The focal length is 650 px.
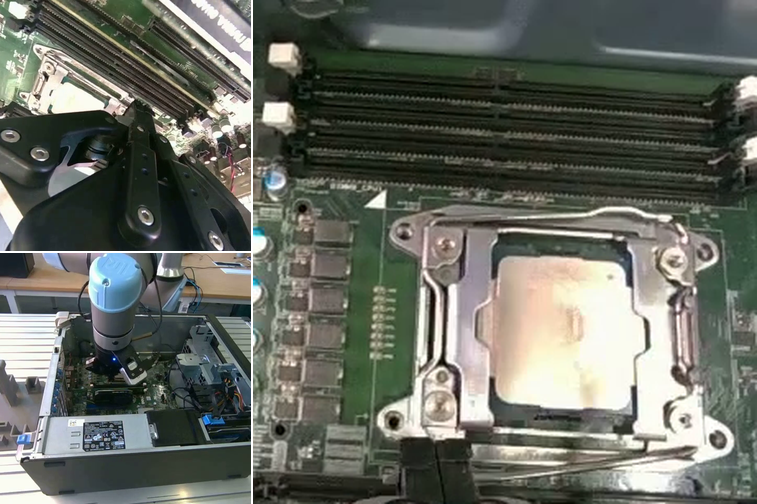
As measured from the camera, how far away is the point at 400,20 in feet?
0.673

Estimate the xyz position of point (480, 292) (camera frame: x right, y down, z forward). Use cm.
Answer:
(-0.8, 1.2, 19.3)

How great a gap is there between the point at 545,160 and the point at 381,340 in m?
0.077

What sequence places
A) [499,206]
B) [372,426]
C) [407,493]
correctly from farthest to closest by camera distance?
[499,206]
[372,426]
[407,493]

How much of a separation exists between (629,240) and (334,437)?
0.105m

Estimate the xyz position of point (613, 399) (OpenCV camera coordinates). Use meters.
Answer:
(0.029, 0.041, 0.193)

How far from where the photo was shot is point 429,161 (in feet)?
0.673

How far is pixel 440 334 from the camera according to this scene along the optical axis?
0.624ft

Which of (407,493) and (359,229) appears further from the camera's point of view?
(359,229)

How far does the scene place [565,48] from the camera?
217 mm

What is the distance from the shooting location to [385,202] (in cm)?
20.0

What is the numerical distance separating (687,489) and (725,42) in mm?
137

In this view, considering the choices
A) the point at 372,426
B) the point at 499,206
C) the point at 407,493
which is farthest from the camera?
the point at 499,206

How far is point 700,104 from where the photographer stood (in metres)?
0.225

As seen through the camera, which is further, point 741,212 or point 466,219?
point 741,212

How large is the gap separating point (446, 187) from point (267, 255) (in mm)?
59

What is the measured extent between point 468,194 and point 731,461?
109 millimetres

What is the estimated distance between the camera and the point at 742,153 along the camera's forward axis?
21.0cm

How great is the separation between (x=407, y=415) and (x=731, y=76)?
15.6 centimetres

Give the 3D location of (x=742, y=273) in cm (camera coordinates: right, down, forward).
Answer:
(7.3, 0.6, 21.8)

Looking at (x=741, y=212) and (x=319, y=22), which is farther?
(x=741, y=212)

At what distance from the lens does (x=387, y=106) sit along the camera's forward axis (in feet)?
0.670

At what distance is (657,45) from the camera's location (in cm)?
21.9
